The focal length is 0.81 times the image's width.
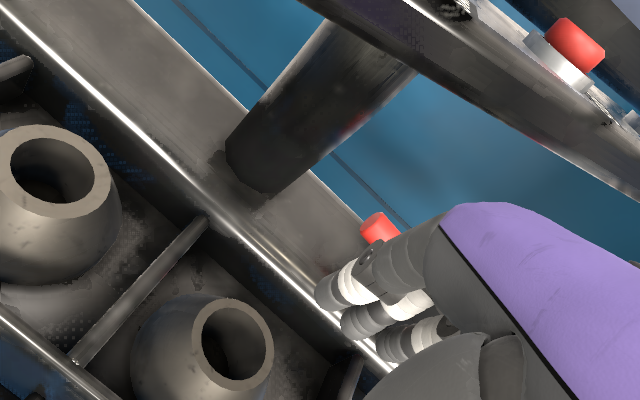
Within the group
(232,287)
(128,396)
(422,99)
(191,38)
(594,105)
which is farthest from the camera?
(191,38)

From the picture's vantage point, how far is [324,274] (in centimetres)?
35.8

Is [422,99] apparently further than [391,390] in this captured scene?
Yes

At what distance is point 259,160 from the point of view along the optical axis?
328mm

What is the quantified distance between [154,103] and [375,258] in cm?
23.4

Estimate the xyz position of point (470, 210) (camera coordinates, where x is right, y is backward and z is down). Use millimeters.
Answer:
(35, -120, 2)

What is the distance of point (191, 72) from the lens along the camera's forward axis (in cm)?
38.1

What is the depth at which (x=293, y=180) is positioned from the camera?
0.35 m

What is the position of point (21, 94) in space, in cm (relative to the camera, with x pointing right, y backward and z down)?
(-19.0, -33.1, -6.7)

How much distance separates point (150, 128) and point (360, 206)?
55.6 centimetres

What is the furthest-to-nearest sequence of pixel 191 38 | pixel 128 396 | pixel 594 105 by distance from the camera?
pixel 191 38
pixel 128 396
pixel 594 105

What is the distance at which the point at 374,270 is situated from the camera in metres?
0.16

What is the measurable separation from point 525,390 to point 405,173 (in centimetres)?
73.3

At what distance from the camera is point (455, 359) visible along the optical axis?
0.264ft

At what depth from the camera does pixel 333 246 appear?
38.0 centimetres

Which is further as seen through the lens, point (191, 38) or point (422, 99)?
point (191, 38)

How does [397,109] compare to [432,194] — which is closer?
[397,109]

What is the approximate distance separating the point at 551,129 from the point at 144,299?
245mm

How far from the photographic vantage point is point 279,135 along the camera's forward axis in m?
0.30

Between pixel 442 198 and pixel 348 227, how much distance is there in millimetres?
426

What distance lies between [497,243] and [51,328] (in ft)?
0.82

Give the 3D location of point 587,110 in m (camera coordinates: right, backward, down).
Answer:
(0.086, -0.166, -0.029)

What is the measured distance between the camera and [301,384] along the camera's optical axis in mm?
351
